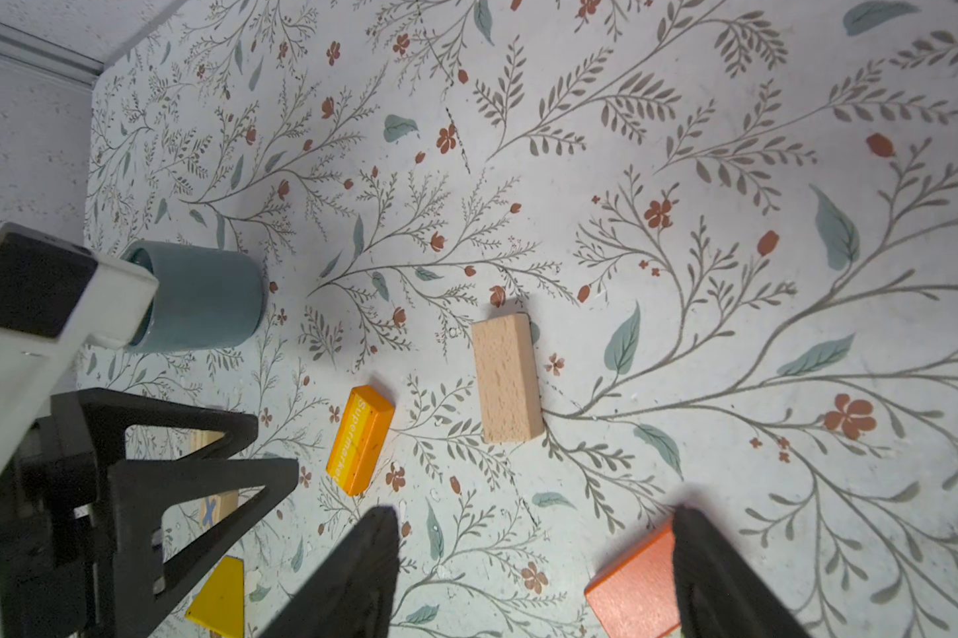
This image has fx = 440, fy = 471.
Q1. In pixel coordinates, is x of the red-orange block at x=629, y=593 minus x of the yellow block at x=369, y=414 negative or positive?
[A] negative
[B] positive
A1. [B]

Q2. A puck slides from the teal cup horizontally toward the left border of the image. Will it go over the image's central vertical line?
[A] no
[B] yes
A2. [A]

Q3. To shift a digital zoom from framing the teal cup to framing the yellow block at x=369, y=414, which horizontal direction must the view pan in the image, right or left?
[A] left
[B] right
A3. [B]

Q4. If a printer prints this photo starting from its bottom edge, which of the red-orange block at x=629, y=593 or the plain natural wood block at x=502, y=337 gets printed first?
[A] the plain natural wood block
[B] the red-orange block
A4. [B]

Q5. Of the statements the red-orange block at x=629, y=593 is nearer or the teal cup is nearer, regarding closeness to the lens, which one holds?
[A] the red-orange block is nearer
[B] the teal cup is nearer
A5. [A]

Q6. Suppose we store range-from-camera for the teal cup and the red-orange block at x=629, y=593. Which gets the minimum of the two ranges, the red-orange block at x=629, y=593 or the teal cup?
[A] the teal cup
[B] the red-orange block
A6. [B]

